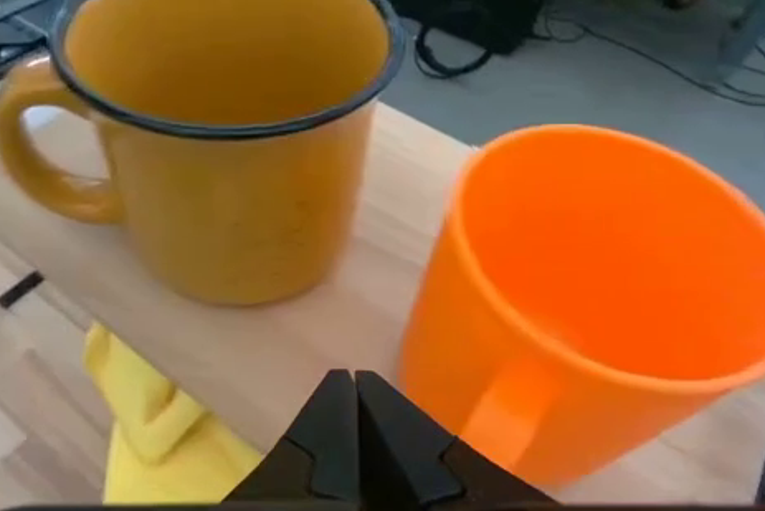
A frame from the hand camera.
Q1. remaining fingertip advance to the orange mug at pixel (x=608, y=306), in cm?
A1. 8 cm.

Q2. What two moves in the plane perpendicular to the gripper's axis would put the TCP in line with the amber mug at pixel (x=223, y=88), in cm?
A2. 5 cm to the left / 6 cm up.

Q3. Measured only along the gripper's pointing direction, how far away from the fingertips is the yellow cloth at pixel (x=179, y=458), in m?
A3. 0.16 m.

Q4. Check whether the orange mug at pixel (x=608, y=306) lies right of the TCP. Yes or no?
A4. Yes.

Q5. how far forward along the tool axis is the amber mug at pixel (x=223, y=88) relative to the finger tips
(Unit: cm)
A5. 14 cm.

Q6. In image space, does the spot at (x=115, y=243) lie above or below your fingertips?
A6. Above.

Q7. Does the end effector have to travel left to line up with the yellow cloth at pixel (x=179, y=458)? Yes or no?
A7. Yes.

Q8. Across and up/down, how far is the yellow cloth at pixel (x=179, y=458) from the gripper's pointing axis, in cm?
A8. 9 cm to the left / 14 cm down.

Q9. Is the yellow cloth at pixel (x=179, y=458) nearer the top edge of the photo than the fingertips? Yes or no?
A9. No.

